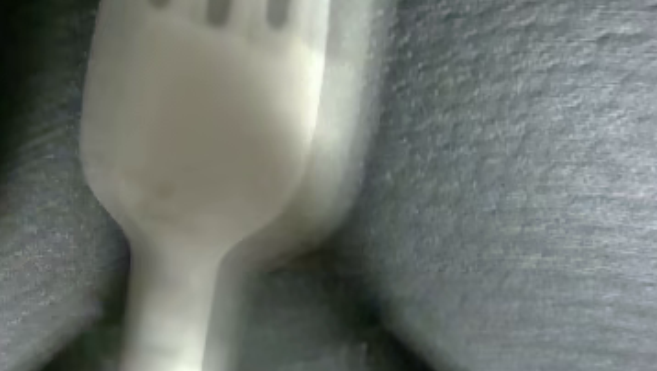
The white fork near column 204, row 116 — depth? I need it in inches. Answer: 3.1 inches
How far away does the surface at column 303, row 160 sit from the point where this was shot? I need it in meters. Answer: 0.082 meters
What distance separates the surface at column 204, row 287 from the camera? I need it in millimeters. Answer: 92 millimeters
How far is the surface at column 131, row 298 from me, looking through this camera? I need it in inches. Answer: 3.6 inches
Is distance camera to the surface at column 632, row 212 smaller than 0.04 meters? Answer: no
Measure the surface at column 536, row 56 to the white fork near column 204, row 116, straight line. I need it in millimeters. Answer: 44 millimeters
